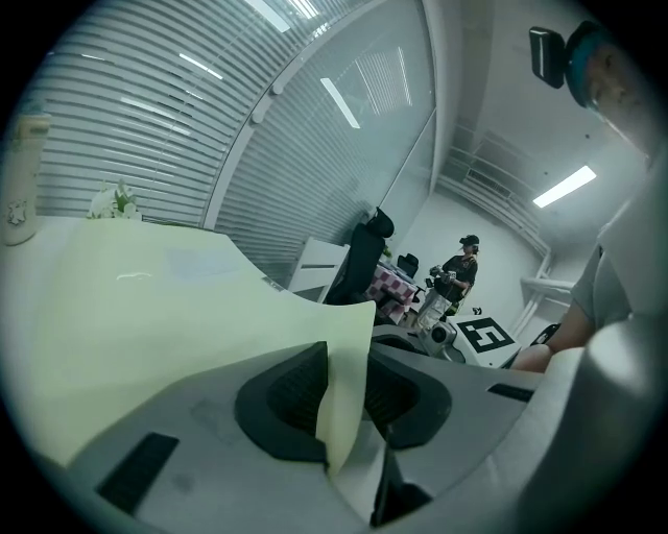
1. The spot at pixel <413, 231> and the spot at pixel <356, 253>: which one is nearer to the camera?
That would be the spot at pixel <356, 253>.
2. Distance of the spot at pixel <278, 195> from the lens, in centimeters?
51.5 cm or so.
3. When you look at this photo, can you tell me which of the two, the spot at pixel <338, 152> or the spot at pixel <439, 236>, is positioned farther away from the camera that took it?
My answer is the spot at pixel <439, 236>.
